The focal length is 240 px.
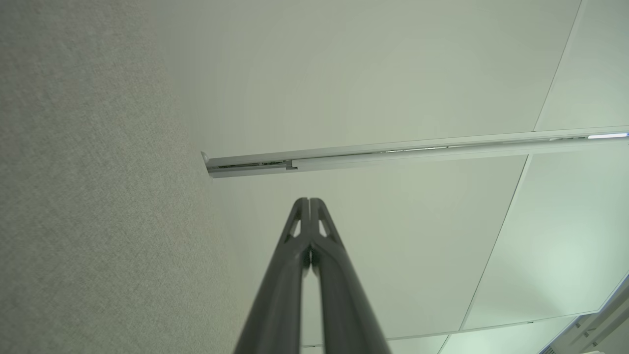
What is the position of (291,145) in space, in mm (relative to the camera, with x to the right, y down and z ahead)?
(-74, -124, 724)

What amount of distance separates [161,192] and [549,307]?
188.3 cm

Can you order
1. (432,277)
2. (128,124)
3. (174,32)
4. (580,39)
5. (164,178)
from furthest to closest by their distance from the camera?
(432,277), (580,39), (174,32), (164,178), (128,124)

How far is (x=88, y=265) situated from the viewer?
159mm

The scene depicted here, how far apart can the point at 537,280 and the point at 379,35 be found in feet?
4.394

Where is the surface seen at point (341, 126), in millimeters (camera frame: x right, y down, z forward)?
(75, -176, 707)

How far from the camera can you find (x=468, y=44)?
61.8 cm

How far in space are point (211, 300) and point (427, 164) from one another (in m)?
0.710

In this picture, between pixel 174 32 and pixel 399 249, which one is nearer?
pixel 174 32

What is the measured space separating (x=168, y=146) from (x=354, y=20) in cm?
52.9

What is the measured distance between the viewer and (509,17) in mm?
591

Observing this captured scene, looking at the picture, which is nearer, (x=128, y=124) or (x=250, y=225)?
(x=128, y=124)

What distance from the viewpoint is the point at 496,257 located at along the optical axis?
39.82 inches

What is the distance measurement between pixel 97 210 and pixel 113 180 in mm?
29

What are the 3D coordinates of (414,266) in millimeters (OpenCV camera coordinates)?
(412, 337, 1005)

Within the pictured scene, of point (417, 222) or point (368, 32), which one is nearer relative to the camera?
point (368, 32)

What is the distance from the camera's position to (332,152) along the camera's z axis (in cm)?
74.5

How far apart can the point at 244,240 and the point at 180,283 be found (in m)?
0.620

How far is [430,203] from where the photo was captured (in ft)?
2.785

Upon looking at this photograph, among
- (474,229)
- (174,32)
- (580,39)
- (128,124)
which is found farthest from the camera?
(474,229)

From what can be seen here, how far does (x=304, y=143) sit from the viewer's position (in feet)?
2.379

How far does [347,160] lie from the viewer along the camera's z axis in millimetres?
751

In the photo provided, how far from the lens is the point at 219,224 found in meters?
0.430
